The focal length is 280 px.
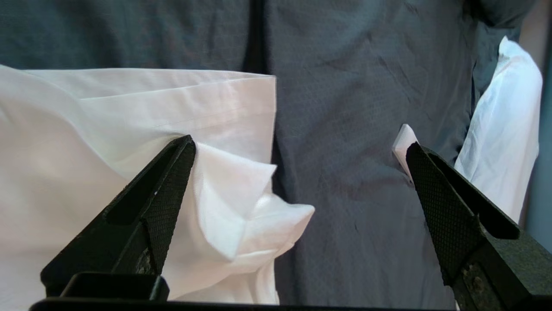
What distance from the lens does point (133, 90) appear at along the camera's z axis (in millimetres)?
149

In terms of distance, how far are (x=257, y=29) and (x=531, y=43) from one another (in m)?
1.179

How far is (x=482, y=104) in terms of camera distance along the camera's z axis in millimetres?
751

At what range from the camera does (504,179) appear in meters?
0.626

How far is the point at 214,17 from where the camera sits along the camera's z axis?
18.1 centimetres

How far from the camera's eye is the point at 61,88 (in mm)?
130

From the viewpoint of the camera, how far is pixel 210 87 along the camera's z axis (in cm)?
17.6

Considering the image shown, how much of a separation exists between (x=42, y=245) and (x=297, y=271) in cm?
19.8

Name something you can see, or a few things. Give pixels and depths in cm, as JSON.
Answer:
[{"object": "white cloth", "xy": [98, 151], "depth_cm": 14.2}]

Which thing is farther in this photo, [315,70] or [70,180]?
[315,70]

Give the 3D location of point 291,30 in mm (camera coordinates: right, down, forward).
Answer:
(13, -110, 245)

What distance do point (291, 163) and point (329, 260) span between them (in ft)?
0.486

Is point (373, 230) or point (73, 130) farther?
point (373, 230)

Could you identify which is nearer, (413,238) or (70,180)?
(70,180)

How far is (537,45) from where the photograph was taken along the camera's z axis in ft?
3.121

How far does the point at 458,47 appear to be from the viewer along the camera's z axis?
61.8 centimetres

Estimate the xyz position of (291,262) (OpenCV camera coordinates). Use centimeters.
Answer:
(1.4, 9.9, 26.1)

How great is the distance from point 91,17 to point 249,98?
0.319 feet
